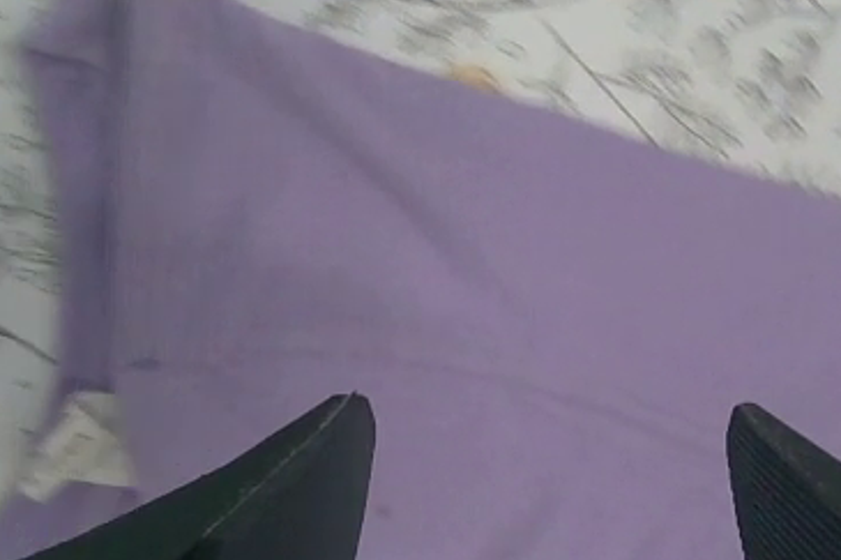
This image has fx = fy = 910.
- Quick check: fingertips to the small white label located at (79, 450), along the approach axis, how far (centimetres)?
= 4.3
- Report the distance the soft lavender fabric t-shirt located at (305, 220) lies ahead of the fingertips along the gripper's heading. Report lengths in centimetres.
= 10.0
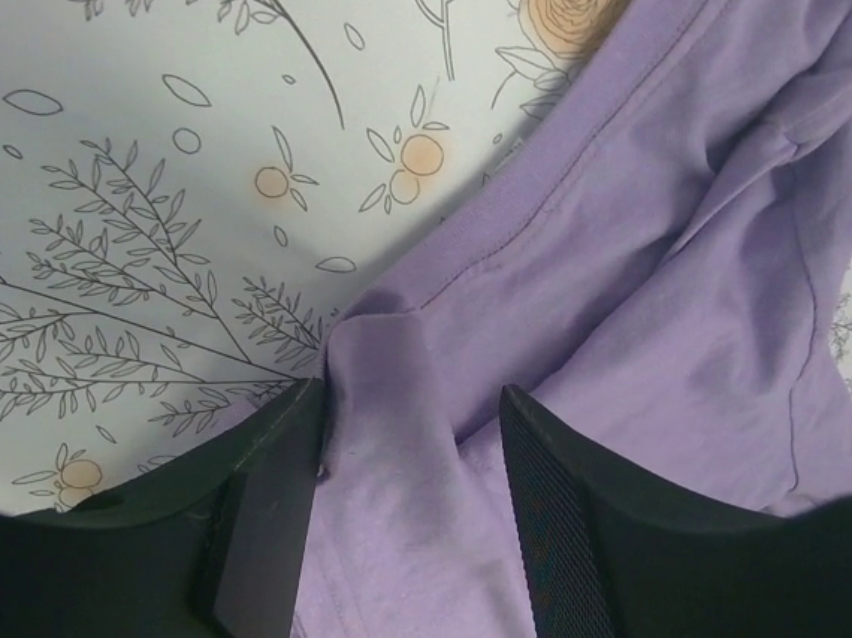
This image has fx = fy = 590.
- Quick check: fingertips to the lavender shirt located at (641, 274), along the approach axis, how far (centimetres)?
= 6.2
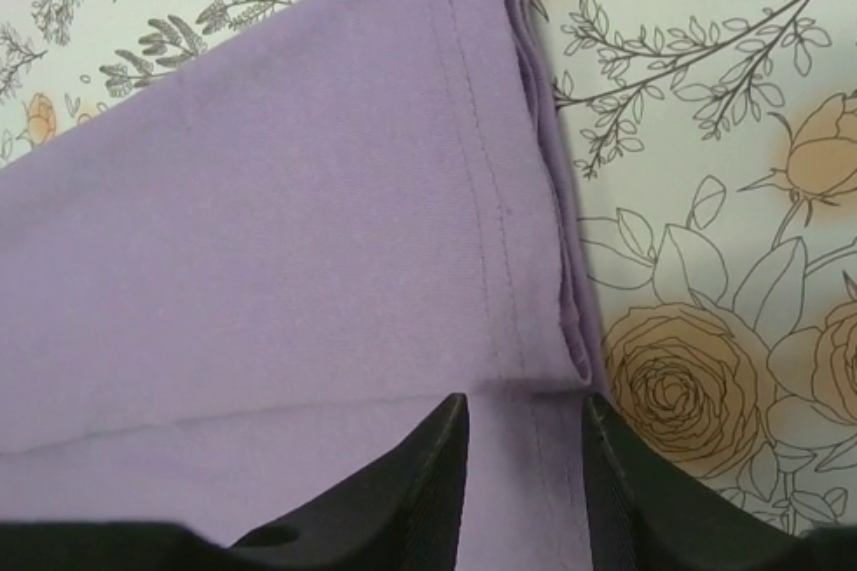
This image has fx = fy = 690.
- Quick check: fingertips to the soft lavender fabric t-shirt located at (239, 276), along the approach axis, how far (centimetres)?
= 5.4
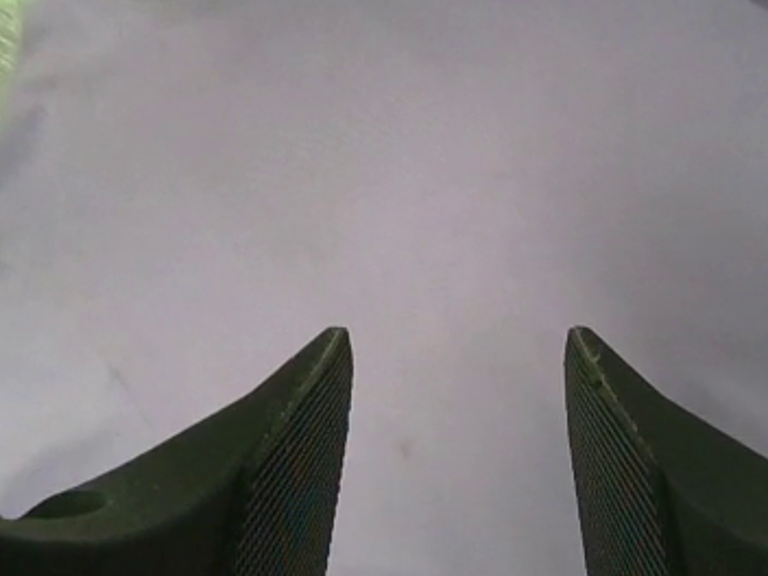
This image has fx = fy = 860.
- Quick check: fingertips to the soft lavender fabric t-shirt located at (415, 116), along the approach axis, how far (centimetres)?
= 12.4
